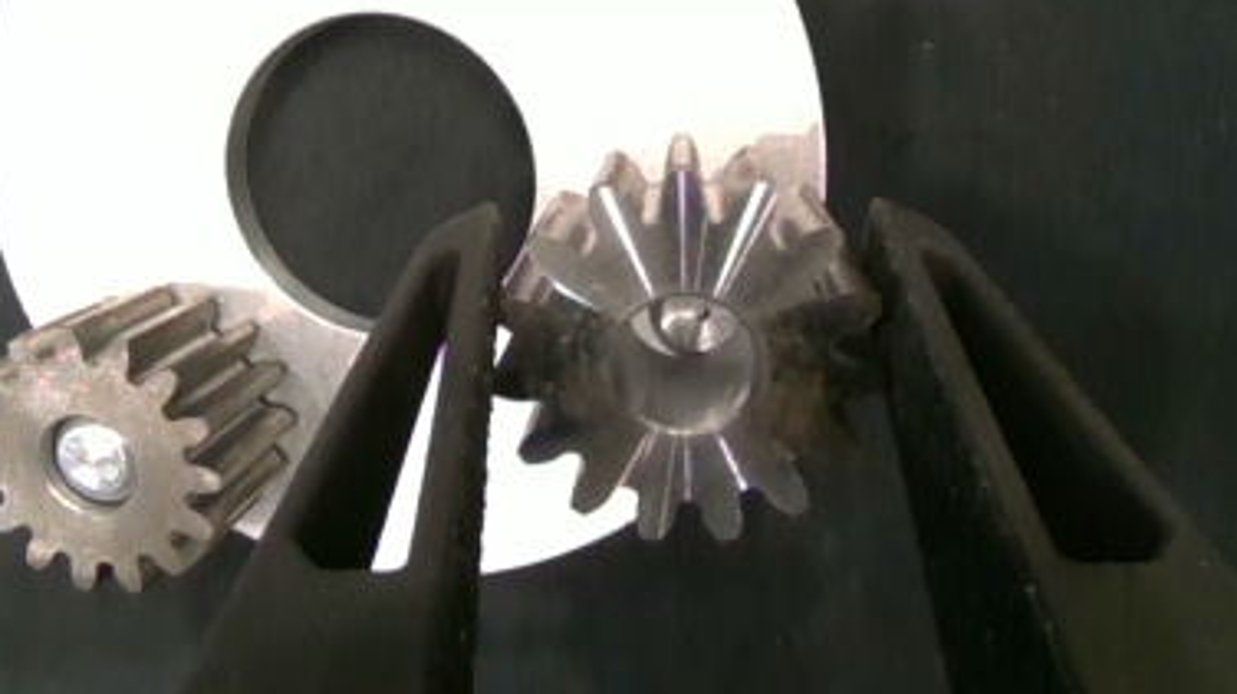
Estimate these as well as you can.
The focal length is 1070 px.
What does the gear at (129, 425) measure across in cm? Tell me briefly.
For the gear at (129, 425), the width is 4.0 cm.

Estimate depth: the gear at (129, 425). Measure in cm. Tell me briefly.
From the lens, the gear at (129, 425) is about 15.1 cm away.

